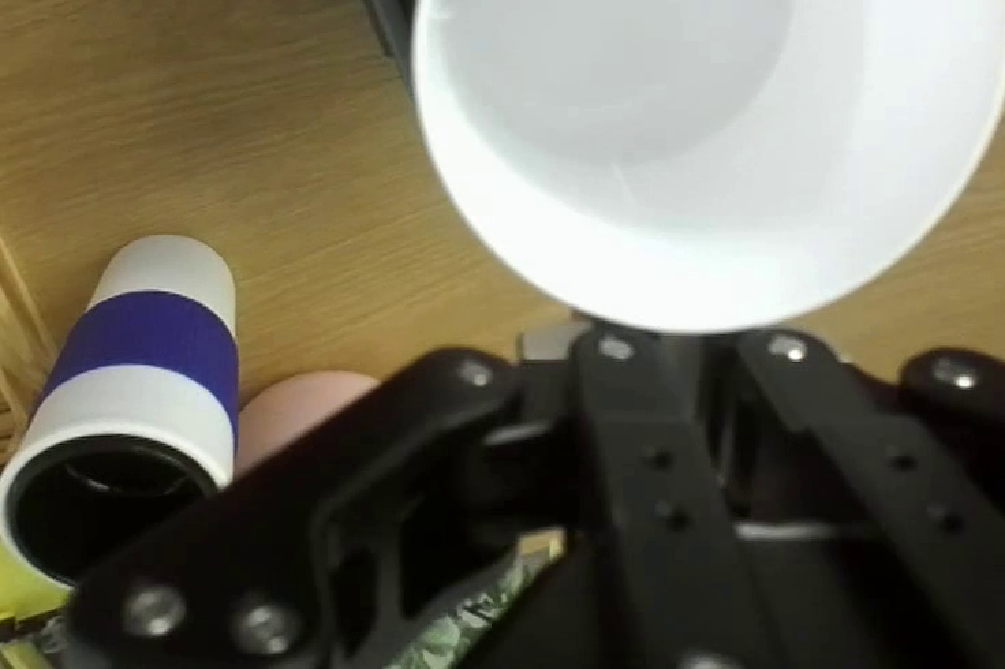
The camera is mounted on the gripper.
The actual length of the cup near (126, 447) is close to 17cm.
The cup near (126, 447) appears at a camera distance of 38cm.
